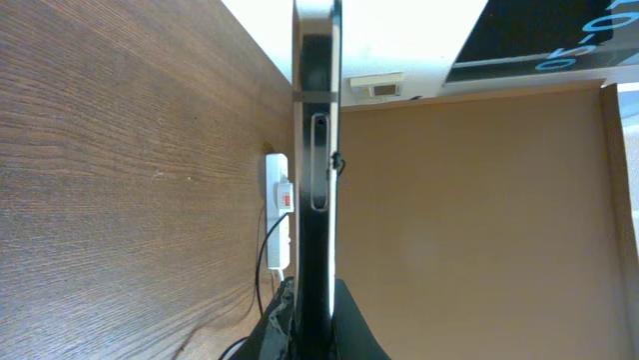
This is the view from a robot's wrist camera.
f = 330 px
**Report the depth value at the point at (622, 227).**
around 84.0 cm

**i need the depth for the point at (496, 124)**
around 93.8 cm

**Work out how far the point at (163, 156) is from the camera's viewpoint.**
around 31.4 cm

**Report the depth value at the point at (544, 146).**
around 91.0 cm

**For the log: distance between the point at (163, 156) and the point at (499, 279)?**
around 90.7 cm

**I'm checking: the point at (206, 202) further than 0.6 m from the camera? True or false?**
false

